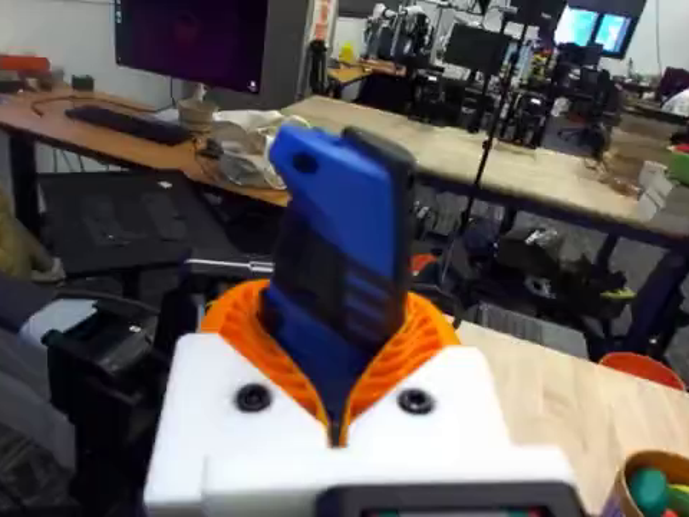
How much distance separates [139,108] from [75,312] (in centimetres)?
170.1

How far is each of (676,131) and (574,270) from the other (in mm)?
674

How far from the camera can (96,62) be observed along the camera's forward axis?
7.000ft

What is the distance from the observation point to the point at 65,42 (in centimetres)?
197.4

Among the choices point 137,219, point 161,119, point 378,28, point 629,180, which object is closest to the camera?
point 137,219

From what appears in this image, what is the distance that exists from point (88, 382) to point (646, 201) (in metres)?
2.081

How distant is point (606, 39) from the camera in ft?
16.325

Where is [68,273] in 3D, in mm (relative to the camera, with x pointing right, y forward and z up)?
(-382, 710, -21)

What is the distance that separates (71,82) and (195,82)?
1.810 feet

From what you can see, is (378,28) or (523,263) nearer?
(523,263)

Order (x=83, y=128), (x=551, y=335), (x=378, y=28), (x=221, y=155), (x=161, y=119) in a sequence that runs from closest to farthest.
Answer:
(x=551, y=335) → (x=221, y=155) → (x=83, y=128) → (x=161, y=119) → (x=378, y=28)

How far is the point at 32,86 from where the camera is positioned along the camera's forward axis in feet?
5.816

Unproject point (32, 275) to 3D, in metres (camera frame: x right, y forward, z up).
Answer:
(-1.007, 1.652, -0.053)

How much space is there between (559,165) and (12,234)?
2153 mm

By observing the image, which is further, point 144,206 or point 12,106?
point 12,106

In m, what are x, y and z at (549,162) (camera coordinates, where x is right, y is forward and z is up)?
(0.922, 2.410, 0.433)

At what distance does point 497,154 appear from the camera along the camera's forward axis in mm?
2381

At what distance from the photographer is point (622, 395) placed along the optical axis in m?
0.775

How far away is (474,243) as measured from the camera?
2711 millimetres

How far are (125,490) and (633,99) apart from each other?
2.391 meters

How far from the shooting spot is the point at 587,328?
2.389m

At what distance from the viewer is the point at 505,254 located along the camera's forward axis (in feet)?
8.293

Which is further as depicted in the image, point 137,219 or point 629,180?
point 629,180
